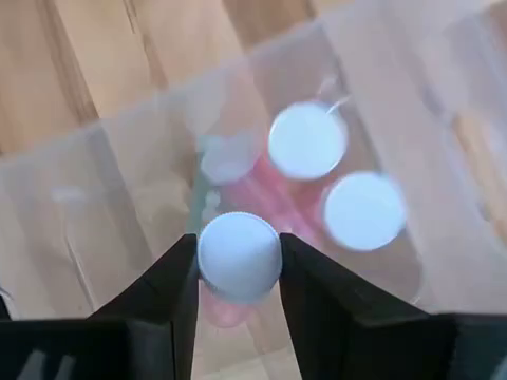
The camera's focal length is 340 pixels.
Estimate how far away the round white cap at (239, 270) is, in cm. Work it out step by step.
True size ≈ 2.5 cm
Edges: (239, 212), (239, 303)
Size in pixels = 303 - 212 = 91 px
Depth = focal length × true size / size in pixels = 340 × 2.5 / 91 = 9.3 cm
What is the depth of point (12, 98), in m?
0.200
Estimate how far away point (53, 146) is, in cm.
19.8
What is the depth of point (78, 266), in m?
0.198
